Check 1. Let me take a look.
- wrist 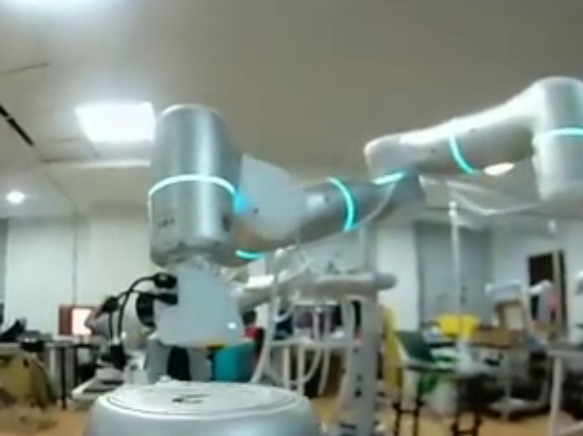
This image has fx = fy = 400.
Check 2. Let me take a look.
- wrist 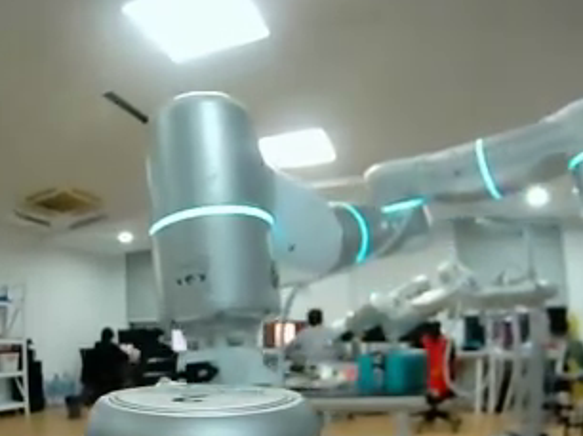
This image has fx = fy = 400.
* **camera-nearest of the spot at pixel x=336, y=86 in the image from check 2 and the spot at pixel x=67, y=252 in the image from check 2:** the spot at pixel x=336, y=86 in the image from check 2
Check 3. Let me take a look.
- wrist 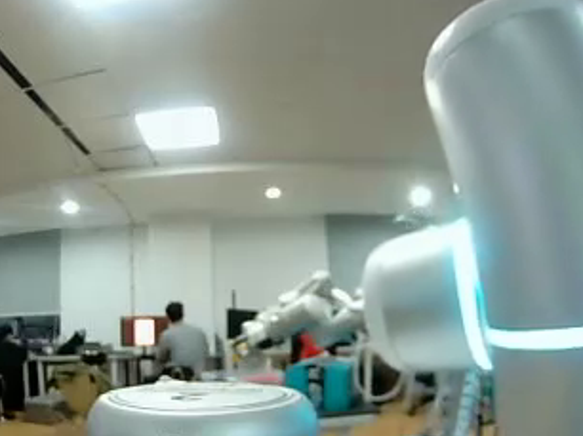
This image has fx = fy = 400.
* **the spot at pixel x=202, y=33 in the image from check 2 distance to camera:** 2.03 m
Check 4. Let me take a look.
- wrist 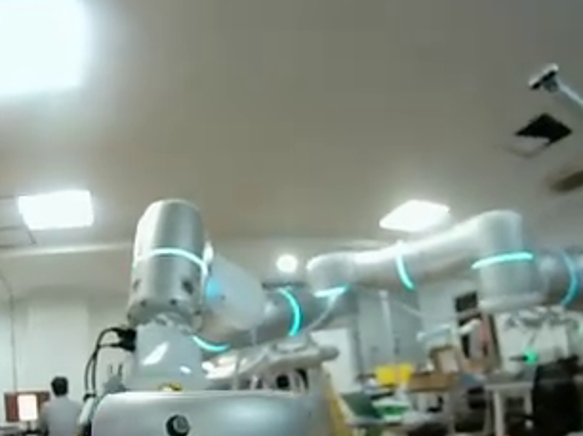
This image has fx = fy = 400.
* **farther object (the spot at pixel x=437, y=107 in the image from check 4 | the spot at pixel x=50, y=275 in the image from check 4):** the spot at pixel x=50, y=275 in the image from check 4
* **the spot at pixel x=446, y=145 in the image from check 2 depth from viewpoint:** 3.57 m
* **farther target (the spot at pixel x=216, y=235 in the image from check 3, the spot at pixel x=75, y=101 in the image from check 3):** the spot at pixel x=216, y=235 in the image from check 3
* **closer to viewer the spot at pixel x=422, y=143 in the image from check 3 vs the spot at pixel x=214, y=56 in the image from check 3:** the spot at pixel x=214, y=56 in the image from check 3
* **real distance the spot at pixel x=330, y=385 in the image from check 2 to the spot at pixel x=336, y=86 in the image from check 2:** 2.01 m
